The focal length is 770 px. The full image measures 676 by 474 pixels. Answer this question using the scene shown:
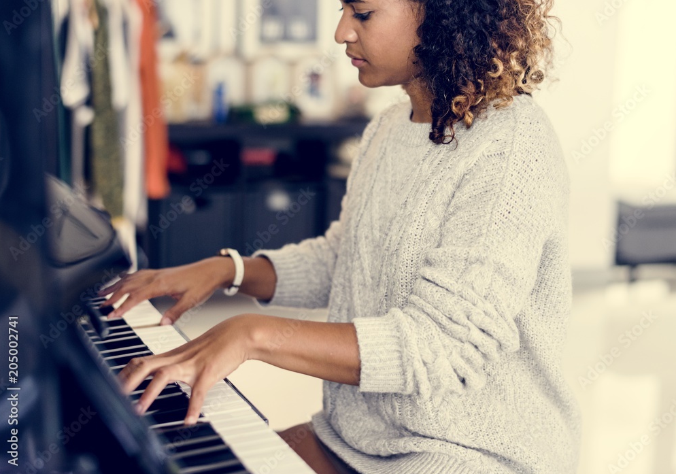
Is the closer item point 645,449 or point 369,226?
point 369,226

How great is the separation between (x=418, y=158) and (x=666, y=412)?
91.6 inches

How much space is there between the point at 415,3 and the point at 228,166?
9.98 feet

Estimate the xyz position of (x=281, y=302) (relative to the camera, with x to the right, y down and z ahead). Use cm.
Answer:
(-12, 14, 163)

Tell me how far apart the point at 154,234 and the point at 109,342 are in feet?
9.30

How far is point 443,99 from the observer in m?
1.32

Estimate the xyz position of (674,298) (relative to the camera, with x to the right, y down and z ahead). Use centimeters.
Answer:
(202, 37, 464)

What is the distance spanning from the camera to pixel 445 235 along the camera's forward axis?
1214 millimetres

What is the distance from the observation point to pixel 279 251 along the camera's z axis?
1.66 meters

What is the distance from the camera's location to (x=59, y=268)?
666 millimetres

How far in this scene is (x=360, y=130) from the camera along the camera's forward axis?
4.45 meters

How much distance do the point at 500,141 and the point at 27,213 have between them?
3.01ft

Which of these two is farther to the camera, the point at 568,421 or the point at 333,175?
the point at 333,175

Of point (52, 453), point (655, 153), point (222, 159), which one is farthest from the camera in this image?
point (655, 153)

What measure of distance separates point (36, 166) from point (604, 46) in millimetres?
4651

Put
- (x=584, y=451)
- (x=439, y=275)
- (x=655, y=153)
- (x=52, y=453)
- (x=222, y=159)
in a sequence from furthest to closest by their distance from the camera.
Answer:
1. (x=655, y=153)
2. (x=222, y=159)
3. (x=584, y=451)
4. (x=439, y=275)
5. (x=52, y=453)

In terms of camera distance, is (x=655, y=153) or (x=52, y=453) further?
(x=655, y=153)

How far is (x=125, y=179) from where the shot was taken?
372 cm

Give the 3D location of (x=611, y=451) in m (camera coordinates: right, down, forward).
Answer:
(1.00, 0.79, 2.83)

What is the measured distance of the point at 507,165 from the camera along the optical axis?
121 centimetres

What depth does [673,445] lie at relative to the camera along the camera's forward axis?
2.92 metres

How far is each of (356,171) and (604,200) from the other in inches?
139

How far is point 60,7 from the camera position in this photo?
11.1 ft
